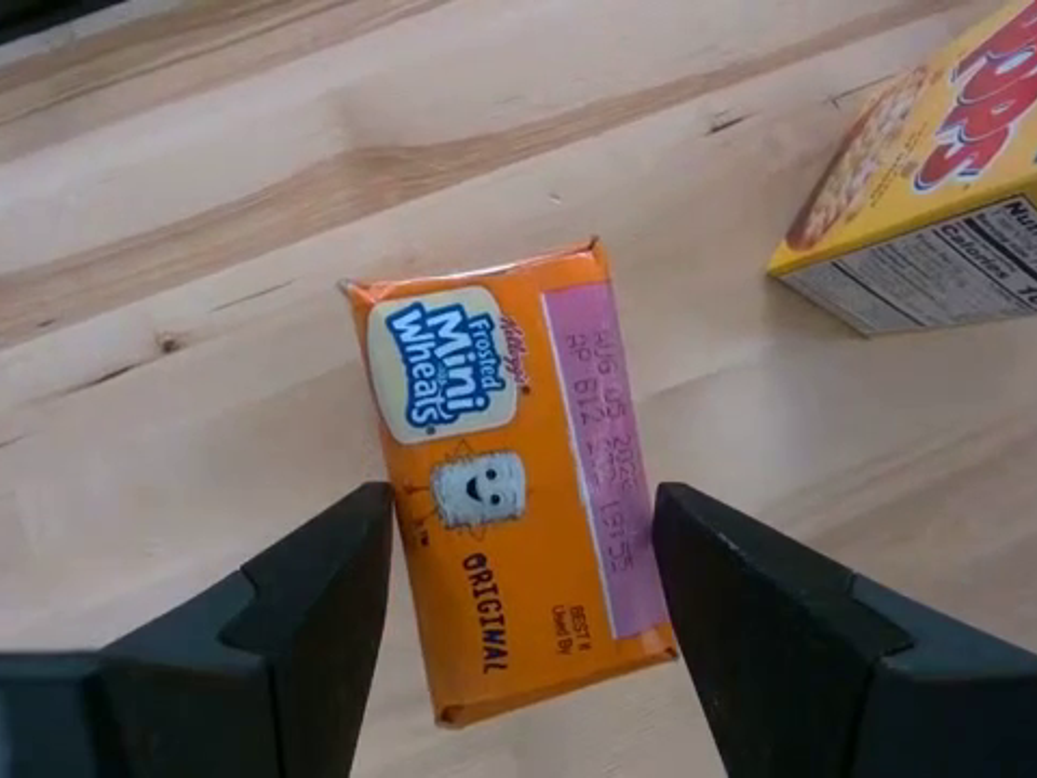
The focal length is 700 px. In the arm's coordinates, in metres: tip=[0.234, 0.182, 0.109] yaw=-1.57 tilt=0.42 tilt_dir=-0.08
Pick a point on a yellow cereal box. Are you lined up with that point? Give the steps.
Yellow cereal box: at (975, 219)
Where the gripper would land: (533, 517)
Offset right in the image ~ 0.103 m
Offset up in the image ~ 0.060 m
Image right, in the arm's axes = (cos(yaw), sin(yaw)) = (cos(-1.57), sin(-1.57)) = (0.001, -1.000)
Image up, in the arm's axes = (-sin(yaw), cos(yaw)) = (1.000, 0.001)
Move = offset right * image right + offset up * image up = 0.103 * (0.001, -1.000) + 0.060 * (1.000, 0.001) = (0.060, -0.103) m
Target = tip + move = (0.234, 0.182) + (0.060, -0.103) = (0.294, 0.079) m
Length of the move = sqrt(0.060**2 + (-0.103)**2) = 0.119 m
Lined up (within 0.02 m)? 0.119 >= 0.02, so no
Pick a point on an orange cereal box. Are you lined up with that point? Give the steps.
Orange cereal box: at (491, 342)
Where the gripper would land: (533, 517)
Offset right in the image ~ -0.007 m
Offset up in the image ~ 0.027 m
Image right, in the arm's axes = (cos(yaw), sin(yaw)) = (cos(-1.57), sin(-1.57)) = (0.001, -1.000)
Image up, in the arm's axes = (-sin(yaw), cos(yaw)) = (1.000, 0.001)
Move = offset right * image right + offset up * image up = -0.007 * (0.001, -1.000) + 0.027 * (1.000, 0.001) = (0.027, 0.007) m
Target = tip + move = (0.234, 0.182) + (0.027, 0.007) = (0.261, 0.189) m
Length of the move = sqrt(0.027**2 + 0.007**2) = 0.028 m
Lined up (within 0.02 m)? 0.028 >= 0.02, so no
